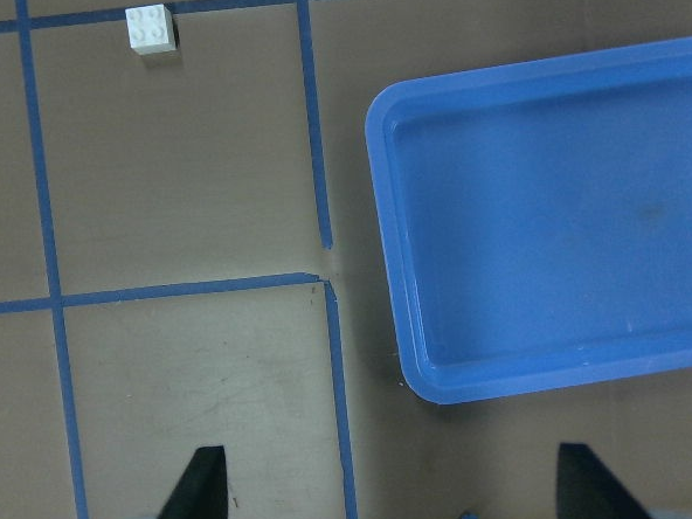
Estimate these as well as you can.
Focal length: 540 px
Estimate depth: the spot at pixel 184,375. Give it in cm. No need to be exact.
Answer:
48
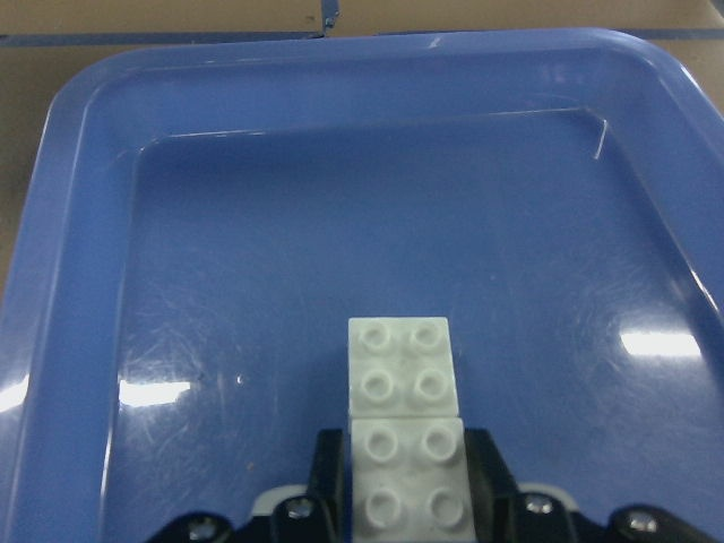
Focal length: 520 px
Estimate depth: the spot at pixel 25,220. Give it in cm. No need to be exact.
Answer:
17
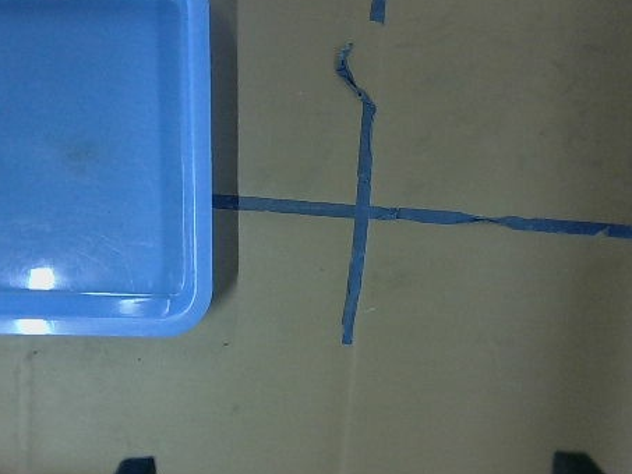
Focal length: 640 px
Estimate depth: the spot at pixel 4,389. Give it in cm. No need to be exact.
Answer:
50
